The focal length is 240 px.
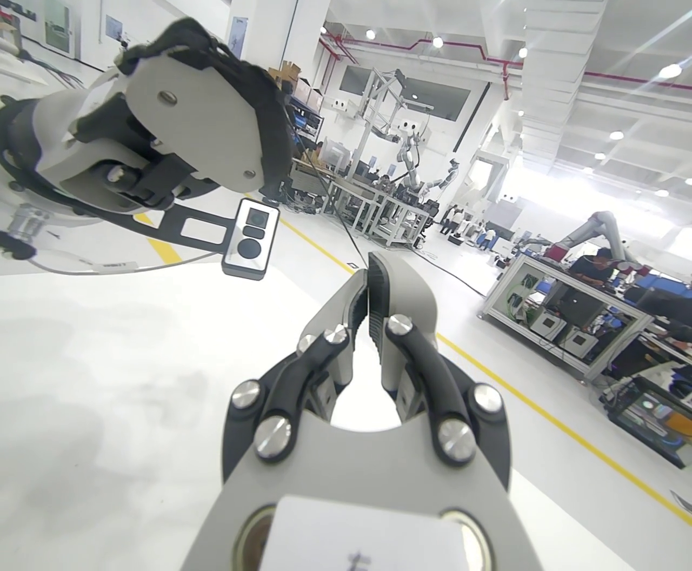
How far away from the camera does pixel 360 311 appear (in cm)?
10.9

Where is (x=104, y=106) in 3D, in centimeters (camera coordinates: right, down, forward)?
(-10.7, -6.5, 9.8)

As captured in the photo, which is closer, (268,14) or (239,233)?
(239,233)

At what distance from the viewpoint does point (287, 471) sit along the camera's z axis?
53 mm

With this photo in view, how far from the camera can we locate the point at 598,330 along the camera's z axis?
2.63 metres

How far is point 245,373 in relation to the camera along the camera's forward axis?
1.170 ft

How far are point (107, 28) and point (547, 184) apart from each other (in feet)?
32.64

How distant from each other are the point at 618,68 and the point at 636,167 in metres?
2.36

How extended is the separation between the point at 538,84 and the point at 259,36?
4930 millimetres

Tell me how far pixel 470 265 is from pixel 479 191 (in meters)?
2.27

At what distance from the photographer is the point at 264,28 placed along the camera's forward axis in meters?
3.85

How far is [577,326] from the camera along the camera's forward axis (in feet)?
8.62

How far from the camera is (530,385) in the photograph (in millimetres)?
2136

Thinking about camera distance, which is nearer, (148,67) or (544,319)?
(148,67)

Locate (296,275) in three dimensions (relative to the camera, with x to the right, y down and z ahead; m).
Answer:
(-0.618, 0.073, 2.119)

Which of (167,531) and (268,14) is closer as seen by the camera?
(167,531)

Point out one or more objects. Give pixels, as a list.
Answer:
- tie (334,211)

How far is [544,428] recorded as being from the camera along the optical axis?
1716mm
